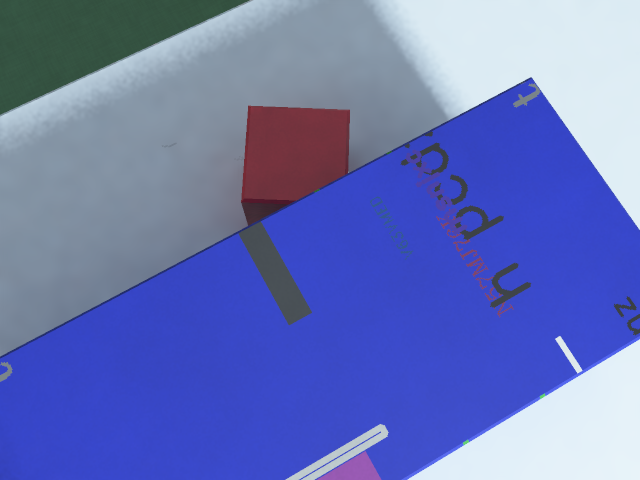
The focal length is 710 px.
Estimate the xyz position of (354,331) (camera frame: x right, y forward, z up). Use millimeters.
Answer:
(9, 185, -24)

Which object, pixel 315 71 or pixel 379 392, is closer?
pixel 379 392

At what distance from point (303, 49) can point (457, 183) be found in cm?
11.4

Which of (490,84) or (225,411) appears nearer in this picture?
(225,411)

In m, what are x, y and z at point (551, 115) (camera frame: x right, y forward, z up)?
(0.066, 0.202, 0.035)

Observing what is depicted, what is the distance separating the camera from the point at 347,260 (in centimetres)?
19.0

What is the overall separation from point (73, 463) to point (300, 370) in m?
0.060

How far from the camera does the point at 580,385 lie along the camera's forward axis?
0.814 feet

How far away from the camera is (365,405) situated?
7.09 inches

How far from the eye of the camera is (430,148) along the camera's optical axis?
0.653 feet

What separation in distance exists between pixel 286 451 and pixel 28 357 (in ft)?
0.231

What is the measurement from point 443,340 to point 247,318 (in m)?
0.051

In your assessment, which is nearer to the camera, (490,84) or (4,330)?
(4,330)

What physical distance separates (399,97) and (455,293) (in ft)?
0.372

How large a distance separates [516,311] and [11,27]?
3.212 feet

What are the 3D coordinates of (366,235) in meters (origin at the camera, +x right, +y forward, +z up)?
(0.013, 0.192, 0.001)

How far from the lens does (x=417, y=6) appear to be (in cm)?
28.8

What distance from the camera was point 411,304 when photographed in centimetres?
18.7

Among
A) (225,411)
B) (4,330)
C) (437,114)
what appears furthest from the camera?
(437,114)

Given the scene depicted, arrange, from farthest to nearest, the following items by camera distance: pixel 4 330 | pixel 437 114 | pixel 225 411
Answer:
pixel 437 114, pixel 4 330, pixel 225 411

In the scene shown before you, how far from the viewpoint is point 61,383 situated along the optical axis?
181 millimetres

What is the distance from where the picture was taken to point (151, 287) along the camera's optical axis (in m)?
0.188

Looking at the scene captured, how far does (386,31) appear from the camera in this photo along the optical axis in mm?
285
